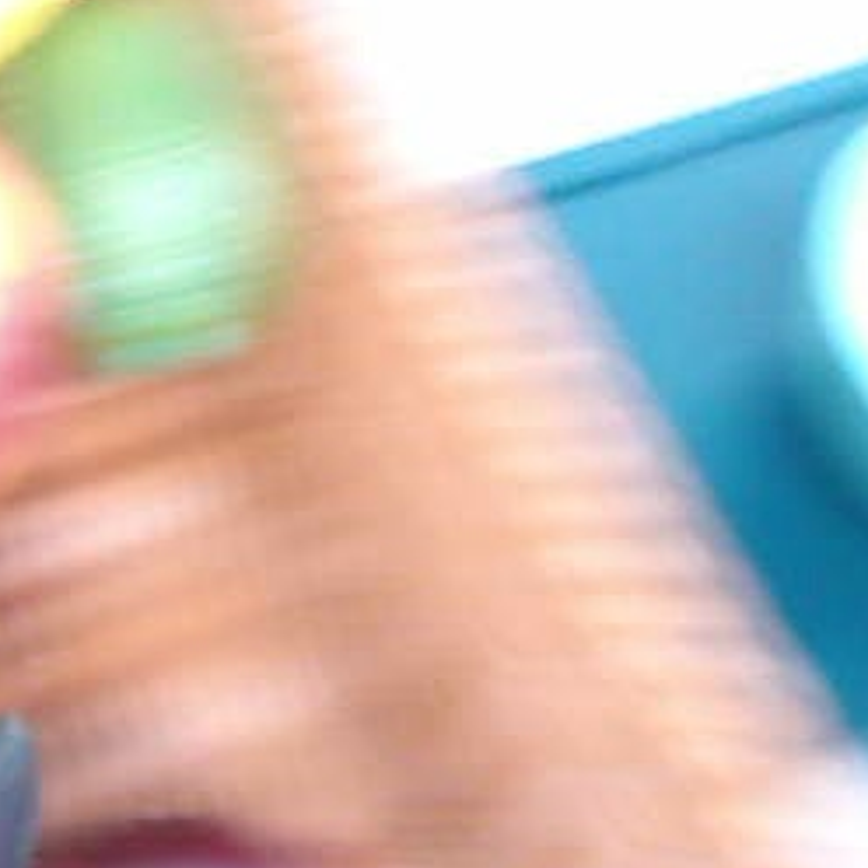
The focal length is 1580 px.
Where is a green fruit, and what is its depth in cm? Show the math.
Pixel: (134, 110)
Opposite edges: (85, 2), (230, 347)
Span in pixels = √((230 - 85)² + (347 - 2)²) = 374 px
Real span ≈ 7.3 cm
Depth = focal length × real span / span in pixels = 1580 × 7.3 / 374 = 30.8 cm
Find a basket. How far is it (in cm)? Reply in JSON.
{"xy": [369, 589], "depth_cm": 30.7}
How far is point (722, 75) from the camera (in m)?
0.434
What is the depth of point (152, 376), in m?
0.334
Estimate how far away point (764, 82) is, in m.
0.436
